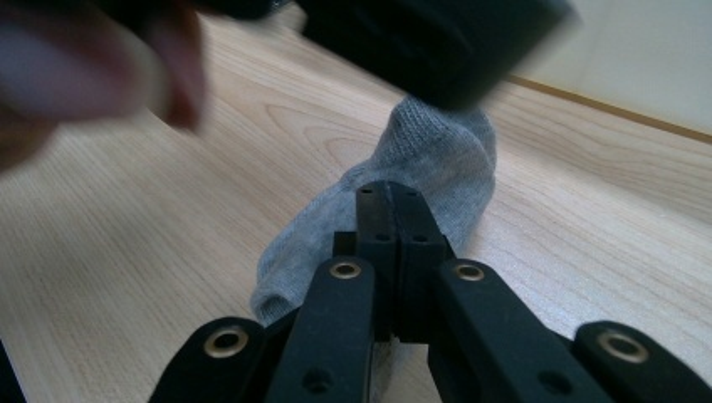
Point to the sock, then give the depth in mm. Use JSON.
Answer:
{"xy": [420, 168], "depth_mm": 97}

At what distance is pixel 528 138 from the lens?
0.152m

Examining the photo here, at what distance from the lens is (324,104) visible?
184 mm

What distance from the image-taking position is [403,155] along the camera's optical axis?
0.317 ft

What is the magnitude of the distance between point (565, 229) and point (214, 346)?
117 mm

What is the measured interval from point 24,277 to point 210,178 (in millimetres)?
79

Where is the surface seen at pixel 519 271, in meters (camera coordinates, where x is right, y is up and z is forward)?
(0.053, -0.023, 0.118)

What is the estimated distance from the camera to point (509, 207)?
13.3 centimetres

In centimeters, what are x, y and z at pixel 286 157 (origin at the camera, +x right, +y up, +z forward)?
(-3.1, 2.0, 16.4)

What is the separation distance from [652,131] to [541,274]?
3.32 inches

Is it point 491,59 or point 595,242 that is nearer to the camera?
point 491,59

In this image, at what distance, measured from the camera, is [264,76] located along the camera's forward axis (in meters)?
0.207

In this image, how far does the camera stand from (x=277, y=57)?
218 millimetres

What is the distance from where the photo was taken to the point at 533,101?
0.166m

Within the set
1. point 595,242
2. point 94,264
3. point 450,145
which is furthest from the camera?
point 94,264

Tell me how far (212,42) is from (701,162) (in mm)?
262

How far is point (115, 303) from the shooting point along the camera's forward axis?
5.12 inches

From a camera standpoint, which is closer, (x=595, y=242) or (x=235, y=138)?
(x=595, y=242)
